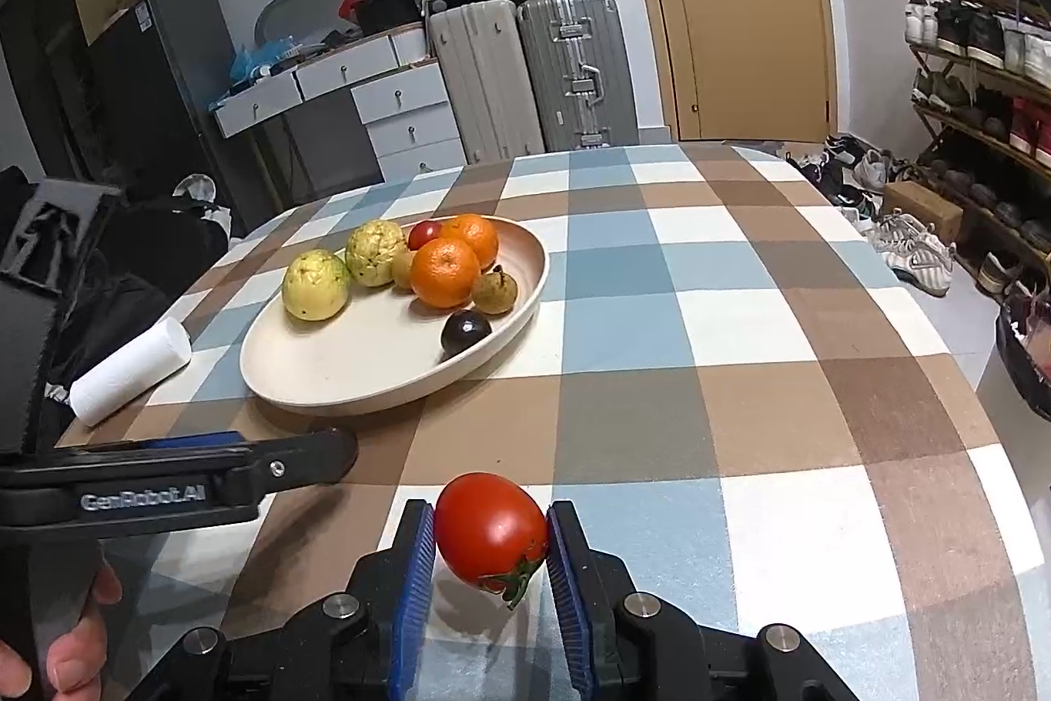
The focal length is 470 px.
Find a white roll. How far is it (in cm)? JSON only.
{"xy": [159, 350], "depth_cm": 33.4}
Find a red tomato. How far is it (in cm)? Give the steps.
Position in the image: (489, 528)
Endpoints: (462, 579), (516, 484)
Span in the image = sqrt((516 - 462)**2 + (579 - 484)**2) = 109 px
Real span ~ 2.9 cm
Distance = focal length * real span / span in the image = 470 * 2.9 / 109 = 12.5 cm
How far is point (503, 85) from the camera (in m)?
1.52
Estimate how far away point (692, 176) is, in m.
0.40
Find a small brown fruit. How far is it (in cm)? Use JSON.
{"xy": [493, 294], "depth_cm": 26.7}
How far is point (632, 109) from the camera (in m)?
1.54
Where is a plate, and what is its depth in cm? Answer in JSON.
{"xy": [378, 357], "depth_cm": 28.2}
